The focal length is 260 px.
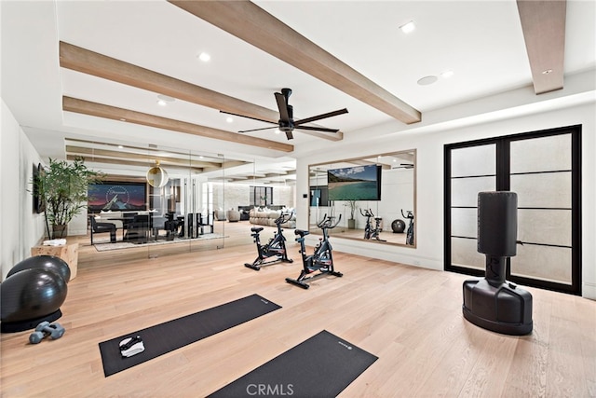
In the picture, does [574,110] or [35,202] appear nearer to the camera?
[574,110]

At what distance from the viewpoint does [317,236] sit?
7.42 meters

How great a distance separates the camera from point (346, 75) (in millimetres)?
2951

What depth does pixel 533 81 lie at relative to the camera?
316 cm

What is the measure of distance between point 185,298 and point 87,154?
460cm

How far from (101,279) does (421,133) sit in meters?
6.18

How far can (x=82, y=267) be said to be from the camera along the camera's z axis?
16.2 feet

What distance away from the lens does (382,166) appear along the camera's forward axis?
605 cm

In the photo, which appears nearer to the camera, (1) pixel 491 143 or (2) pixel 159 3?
(2) pixel 159 3

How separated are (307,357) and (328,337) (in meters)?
0.36

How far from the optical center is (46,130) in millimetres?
4574

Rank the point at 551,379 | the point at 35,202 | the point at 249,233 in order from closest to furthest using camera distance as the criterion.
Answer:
the point at 551,379 < the point at 35,202 < the point at 249,233

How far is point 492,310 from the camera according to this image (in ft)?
8.75

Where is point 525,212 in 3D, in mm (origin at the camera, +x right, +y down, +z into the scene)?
(3552, 218, 4062)

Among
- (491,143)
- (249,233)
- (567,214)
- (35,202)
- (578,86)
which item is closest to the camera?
(578,86)

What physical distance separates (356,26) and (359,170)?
4.22 metres

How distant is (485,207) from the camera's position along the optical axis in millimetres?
2891

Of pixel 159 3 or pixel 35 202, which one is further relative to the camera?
pixel 35 202

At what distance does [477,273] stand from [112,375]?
515 cm

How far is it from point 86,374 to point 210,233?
531cm

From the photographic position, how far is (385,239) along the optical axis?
593 cm

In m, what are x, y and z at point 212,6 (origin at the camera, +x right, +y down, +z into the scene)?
(-0.60, -1.35, 1.83)

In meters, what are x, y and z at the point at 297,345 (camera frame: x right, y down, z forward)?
(0.00, 1.32, 2.36)
